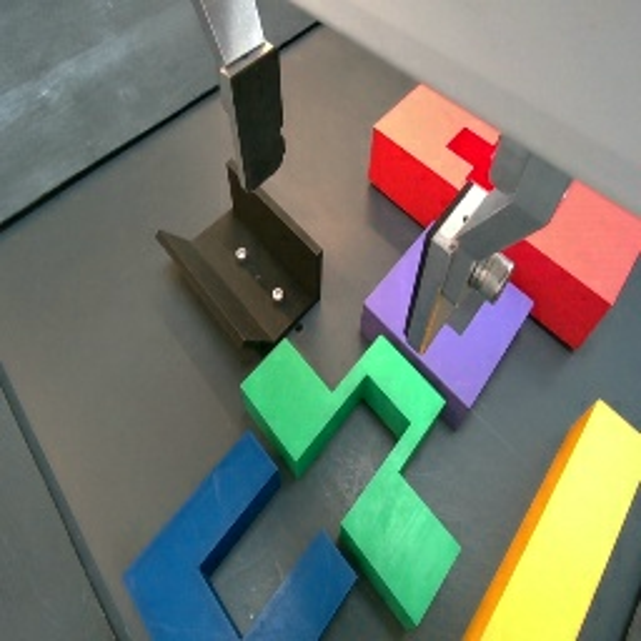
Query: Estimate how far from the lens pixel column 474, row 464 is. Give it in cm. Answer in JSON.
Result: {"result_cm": 28.9}
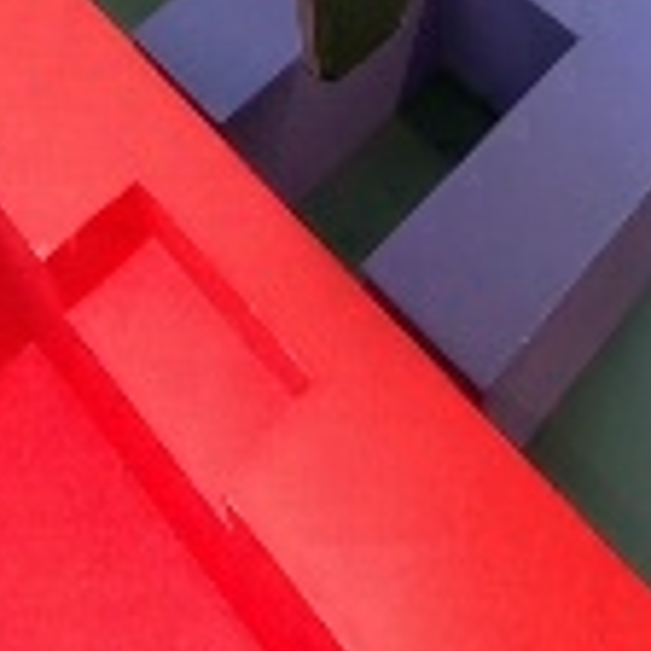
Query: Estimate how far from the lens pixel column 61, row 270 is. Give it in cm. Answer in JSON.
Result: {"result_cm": 14.5}
